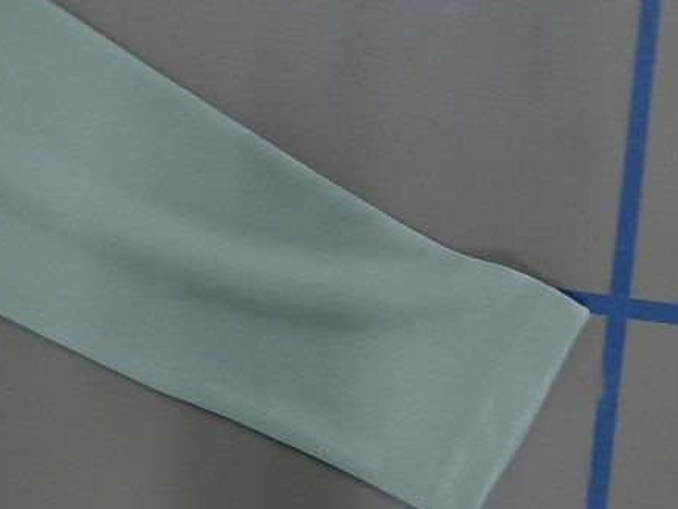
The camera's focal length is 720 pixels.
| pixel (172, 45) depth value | 14.2 inches |
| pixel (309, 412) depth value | 13.8 inches |
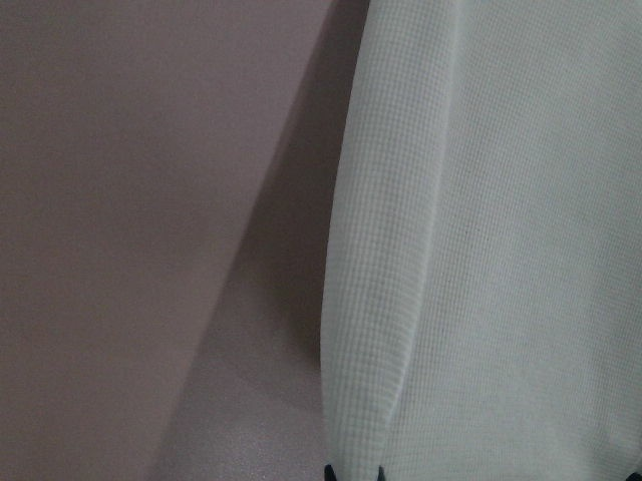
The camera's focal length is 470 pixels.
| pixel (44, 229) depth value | 7.0 inches |
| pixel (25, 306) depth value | 7.0 inches |
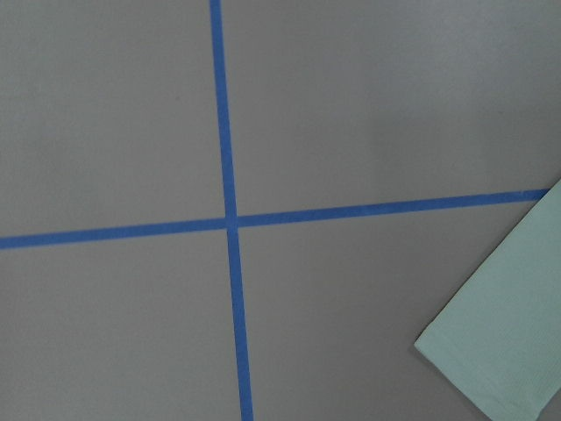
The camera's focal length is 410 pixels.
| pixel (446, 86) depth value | 14.9 inches |
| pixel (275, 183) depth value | 14.2 inches |
